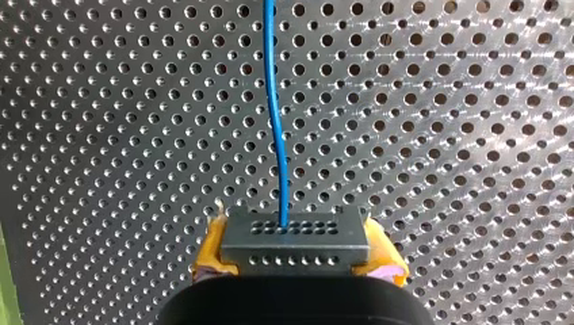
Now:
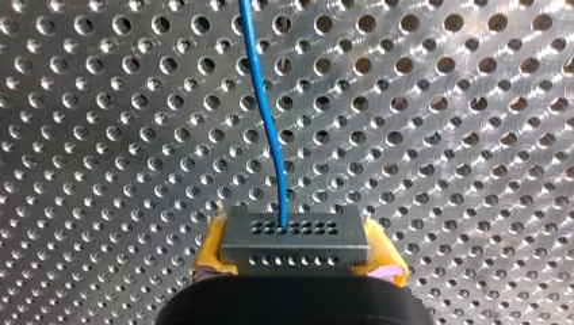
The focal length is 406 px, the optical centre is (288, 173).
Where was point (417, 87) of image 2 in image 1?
[459, 264]
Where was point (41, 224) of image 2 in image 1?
out of view
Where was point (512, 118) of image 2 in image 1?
[524, 289]
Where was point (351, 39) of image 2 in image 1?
[416, 234]
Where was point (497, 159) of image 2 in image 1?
[517, 314]
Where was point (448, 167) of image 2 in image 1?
[482, 317]
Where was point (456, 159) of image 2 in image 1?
[488, 312]
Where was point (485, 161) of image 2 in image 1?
[508, 315]
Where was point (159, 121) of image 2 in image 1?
hidden
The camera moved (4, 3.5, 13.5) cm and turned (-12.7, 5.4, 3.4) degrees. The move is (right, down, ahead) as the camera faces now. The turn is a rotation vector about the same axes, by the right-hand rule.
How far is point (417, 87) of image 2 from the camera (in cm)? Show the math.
Same point in image 1: (459, 264)
Lens distortion: small
Without the rotation = (459, 264) rotated by (12.7, -5.4, -3.4) degrees = (415, 162)
Shift in y = 162 − 87 = 75 px
Pixels from centre = 162 − 173 = -11 px
Depth = (focal length × move down − pixels from centre × move ahead) / shift = (406 × 3.5 − (-11) × 13.5) / 75 = (1421 − (-148.5)) / 75 = 1569.5 / 75 = 20.9 cm
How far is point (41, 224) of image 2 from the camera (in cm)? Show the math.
Same point in image 1: out of view, so can't triangulate
Depth ≈ 28.5 cm
